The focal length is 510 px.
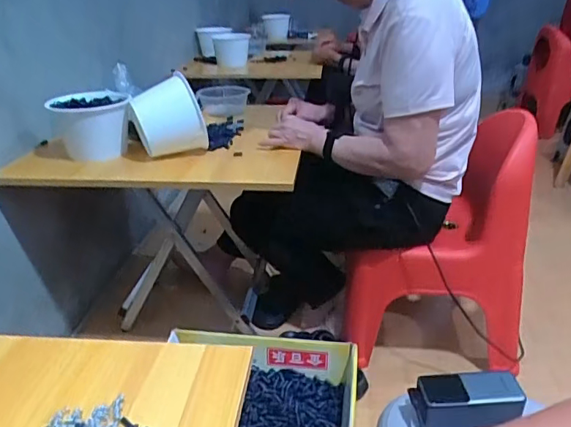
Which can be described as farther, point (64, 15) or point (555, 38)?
point (555, 38)

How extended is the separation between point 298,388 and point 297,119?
21.78 inches

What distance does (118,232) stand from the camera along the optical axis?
1.46m

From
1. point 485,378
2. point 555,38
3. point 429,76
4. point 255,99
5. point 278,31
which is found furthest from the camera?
point 278,31

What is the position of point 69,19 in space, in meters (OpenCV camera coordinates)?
(-0.515, -0.465, 1.213)

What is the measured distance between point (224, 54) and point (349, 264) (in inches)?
51.14

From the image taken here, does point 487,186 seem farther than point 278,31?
No

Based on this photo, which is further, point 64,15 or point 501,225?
point 64,15

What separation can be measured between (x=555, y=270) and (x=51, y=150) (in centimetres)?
136.5

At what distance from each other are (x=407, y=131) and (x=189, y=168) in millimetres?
425

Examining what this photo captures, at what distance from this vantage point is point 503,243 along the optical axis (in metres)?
1.05

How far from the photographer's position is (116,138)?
1.04 m

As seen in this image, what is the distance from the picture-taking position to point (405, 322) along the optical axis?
4.381ft

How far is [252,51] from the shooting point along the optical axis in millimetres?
2147

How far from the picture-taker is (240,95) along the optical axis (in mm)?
1253

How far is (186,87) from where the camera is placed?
3.080ft

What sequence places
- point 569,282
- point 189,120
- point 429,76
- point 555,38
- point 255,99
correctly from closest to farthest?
point 429,76, point 189,120, point 569,282, point 255,99, point 555,38

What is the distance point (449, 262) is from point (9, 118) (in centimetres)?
93.7

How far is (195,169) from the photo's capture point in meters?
1.01

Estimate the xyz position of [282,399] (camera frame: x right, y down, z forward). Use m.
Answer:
(-0.005, 0.359, 0.978)

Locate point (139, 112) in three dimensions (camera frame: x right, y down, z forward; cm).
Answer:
(-29.0, -20.0, 100.6)

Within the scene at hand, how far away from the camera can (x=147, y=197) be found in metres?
1.10

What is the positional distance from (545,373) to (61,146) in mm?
1237
